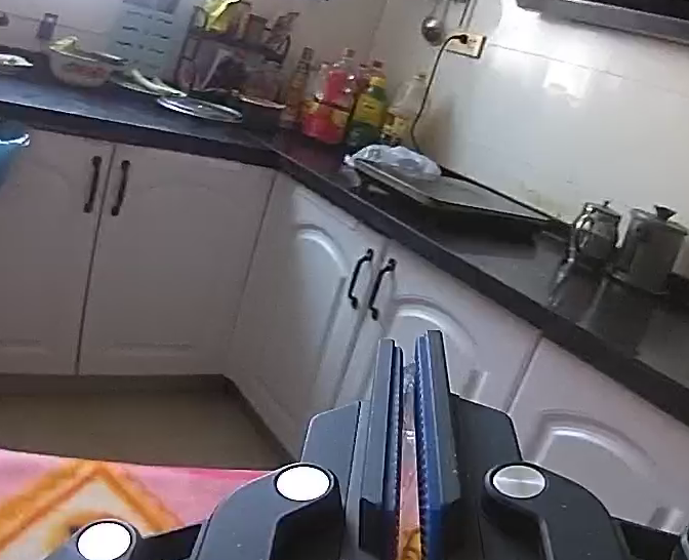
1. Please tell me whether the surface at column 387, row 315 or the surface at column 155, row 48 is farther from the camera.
The surface at column 155, row 48.
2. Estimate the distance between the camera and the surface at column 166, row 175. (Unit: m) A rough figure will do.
Approximately 1.4 m.
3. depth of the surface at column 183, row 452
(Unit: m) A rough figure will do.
Approximately 1.4 m.
